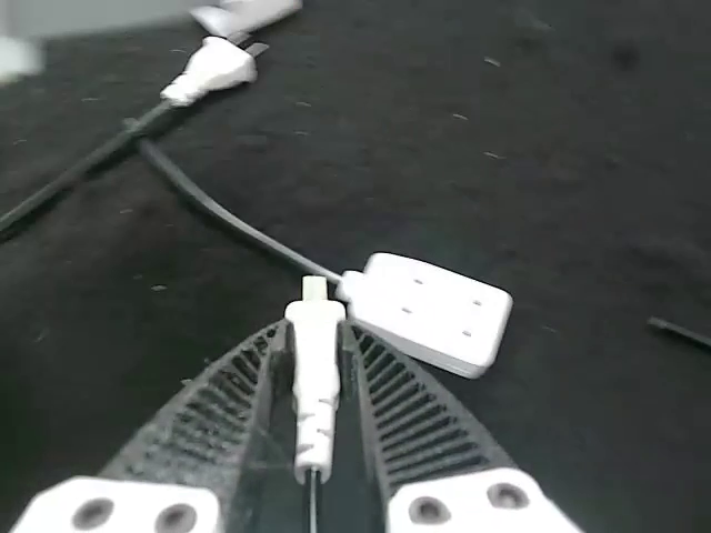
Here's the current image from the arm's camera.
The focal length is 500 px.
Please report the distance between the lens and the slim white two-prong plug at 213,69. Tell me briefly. It's 23.0 cm away.
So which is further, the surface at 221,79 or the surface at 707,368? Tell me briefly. The surface at 221,79 is further.
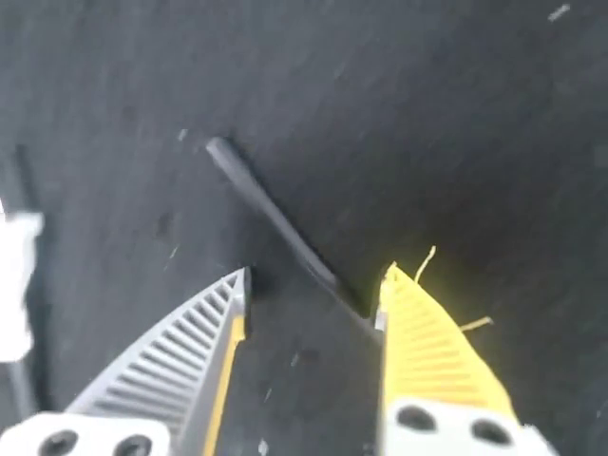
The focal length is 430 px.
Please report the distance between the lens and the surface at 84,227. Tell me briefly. It's 11.0 cm away.
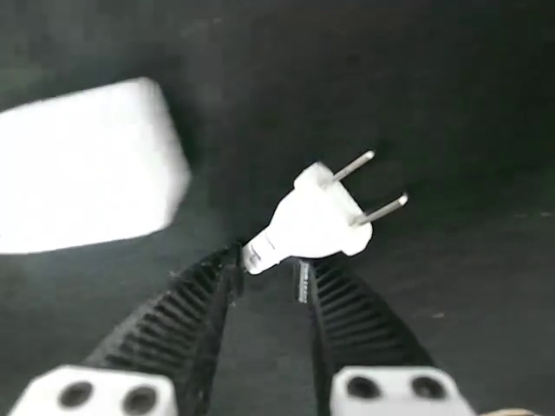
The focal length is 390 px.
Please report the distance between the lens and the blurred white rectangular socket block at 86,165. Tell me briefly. It's 9.3 cm away.
